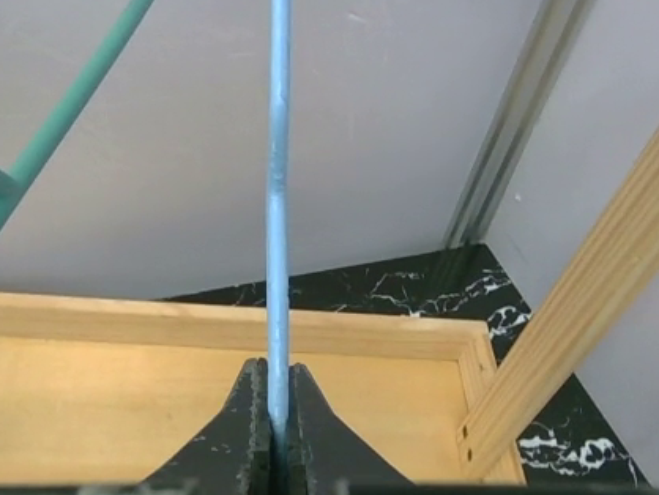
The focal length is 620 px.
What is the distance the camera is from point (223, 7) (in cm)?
46.5

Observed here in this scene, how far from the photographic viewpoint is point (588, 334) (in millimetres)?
384

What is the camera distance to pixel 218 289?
2.190ft

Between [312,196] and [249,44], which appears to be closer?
[249,44]

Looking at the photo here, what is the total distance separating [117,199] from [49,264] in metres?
0.101

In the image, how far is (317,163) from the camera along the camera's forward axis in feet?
1.999

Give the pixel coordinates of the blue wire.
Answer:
[278,147]

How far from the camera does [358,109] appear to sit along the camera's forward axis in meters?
0.581

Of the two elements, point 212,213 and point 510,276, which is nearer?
point 212,213

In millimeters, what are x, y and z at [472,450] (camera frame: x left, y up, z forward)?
(-122, -174, 526)

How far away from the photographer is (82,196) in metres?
0.539

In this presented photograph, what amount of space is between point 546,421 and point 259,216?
1.137ft

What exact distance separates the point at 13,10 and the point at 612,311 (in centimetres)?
42.8

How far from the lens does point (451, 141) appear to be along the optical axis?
65.5 cm

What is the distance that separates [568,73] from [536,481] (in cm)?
37.5

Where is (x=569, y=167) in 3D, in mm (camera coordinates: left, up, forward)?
(-229, 75, 613)

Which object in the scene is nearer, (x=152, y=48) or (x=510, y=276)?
(x=152, y=48)

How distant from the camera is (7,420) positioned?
50.1 centimetres
